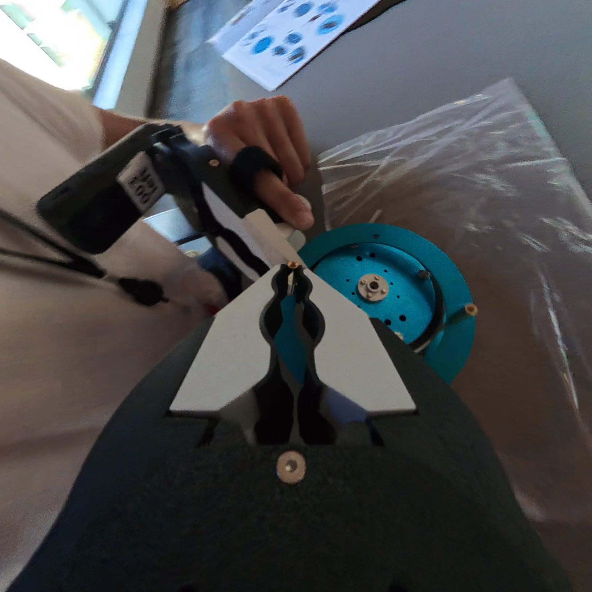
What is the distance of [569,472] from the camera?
0.126 metres

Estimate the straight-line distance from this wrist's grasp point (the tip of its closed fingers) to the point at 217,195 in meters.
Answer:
0.067

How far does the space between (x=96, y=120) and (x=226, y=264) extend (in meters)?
0.277

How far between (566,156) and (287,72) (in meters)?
0.348

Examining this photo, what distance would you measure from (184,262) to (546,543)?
37.4 cm

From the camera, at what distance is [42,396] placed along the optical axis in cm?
19.3

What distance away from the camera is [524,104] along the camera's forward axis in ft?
0.679

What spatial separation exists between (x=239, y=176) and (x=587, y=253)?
22.5 centimetres

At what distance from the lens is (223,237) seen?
19.8 centimetres

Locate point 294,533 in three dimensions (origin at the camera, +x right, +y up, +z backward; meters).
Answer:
(0.000, -0.040, -0.041)

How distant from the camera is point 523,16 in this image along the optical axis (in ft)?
0.790

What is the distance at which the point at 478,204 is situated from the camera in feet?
0.629

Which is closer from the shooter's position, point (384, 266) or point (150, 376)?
point (150, 376)

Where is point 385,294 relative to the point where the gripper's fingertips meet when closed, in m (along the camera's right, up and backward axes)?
(0.058, -0.014, -0.007)

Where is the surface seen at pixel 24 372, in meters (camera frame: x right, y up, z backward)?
(-0.200, -0.056, -0.183)

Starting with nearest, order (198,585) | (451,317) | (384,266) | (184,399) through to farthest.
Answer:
(198,585)
(184,399)
(451,317)
(384,266)

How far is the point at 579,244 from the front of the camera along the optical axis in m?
0.159

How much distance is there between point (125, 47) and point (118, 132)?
3.319 meters

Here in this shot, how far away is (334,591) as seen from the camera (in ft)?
0.119

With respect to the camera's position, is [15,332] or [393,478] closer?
[393,478]

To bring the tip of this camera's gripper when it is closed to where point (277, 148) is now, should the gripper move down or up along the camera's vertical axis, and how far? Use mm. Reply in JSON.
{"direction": "up", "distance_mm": 101}

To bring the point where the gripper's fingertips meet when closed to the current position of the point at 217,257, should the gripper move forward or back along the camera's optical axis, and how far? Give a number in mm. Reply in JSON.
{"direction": "forward", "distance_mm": 135}

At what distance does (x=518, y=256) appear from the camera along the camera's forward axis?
0.169 metres

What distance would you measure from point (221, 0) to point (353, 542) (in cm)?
429.8

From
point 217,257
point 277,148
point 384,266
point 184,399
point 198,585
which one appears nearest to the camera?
point 198,585

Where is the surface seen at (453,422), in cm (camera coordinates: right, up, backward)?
(3.9, -3.1, -6.1)

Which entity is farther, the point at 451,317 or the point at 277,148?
the point at 277,148
